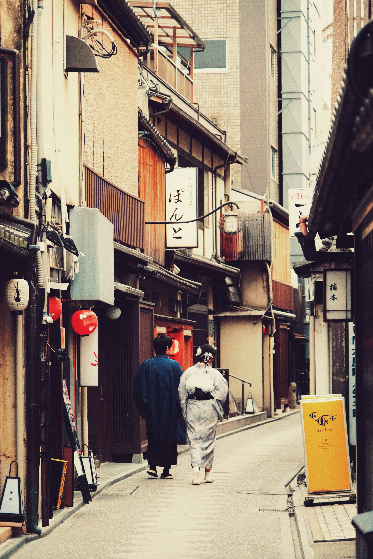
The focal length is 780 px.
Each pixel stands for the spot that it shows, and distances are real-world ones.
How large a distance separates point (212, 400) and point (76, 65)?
218 inches

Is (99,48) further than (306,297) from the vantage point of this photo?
No

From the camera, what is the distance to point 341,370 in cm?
1272

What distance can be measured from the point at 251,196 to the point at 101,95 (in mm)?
16610

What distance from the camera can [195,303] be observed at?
22.1 meters

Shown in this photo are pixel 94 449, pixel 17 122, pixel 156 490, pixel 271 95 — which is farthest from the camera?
pixel 271 95

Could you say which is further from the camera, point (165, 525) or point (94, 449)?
point (94, 449)

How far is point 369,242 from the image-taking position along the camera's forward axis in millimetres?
6703

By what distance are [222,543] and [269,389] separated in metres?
20.5

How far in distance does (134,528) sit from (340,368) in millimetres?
5309

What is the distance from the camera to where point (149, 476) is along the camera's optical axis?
12758 millimetres

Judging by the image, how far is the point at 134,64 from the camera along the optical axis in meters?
15.7

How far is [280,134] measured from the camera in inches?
1453

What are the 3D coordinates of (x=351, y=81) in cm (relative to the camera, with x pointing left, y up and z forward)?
(-84, 102, 400)

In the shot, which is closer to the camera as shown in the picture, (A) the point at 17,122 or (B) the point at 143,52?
(A) the point at 17,122

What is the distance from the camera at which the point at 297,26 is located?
3672 centimetres

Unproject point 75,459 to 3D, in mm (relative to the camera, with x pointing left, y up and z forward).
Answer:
(1428, -2323, 10039)

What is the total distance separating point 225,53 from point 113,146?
816 inches

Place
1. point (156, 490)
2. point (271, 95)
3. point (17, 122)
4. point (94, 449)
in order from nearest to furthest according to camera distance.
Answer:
point (17, 122)
point (156, 490)
point (94, 449)
point (271, 95)

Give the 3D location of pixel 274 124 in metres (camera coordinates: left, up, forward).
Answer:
(-4.03, 7.12, 35.75)

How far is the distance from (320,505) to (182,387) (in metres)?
3.58

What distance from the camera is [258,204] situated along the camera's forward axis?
28828 millimetres

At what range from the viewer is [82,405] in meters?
12.3
